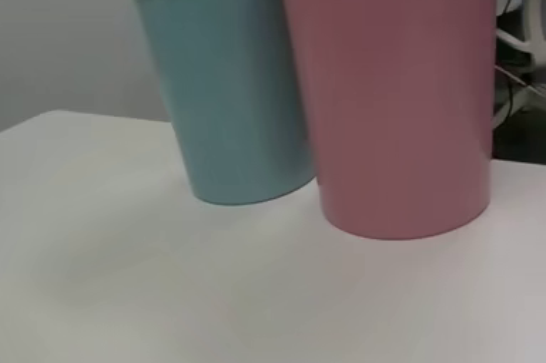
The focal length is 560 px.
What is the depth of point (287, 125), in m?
0.547
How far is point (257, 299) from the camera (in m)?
0.438
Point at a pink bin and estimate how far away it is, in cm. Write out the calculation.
Pixel: (395, 57)
Endpoints: (304, 101), (493, 64)
Span in the image = √((493 - 304)² + (101 - 64)²) = 193 px
True span ≈ 14.2 cm
Distance from the camera = focal length × true span / span in the image = 560 × 14.2 / 193 = 41.2 cm
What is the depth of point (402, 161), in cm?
42.3
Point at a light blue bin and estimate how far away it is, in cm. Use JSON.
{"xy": [221, 51], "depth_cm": 49.5}
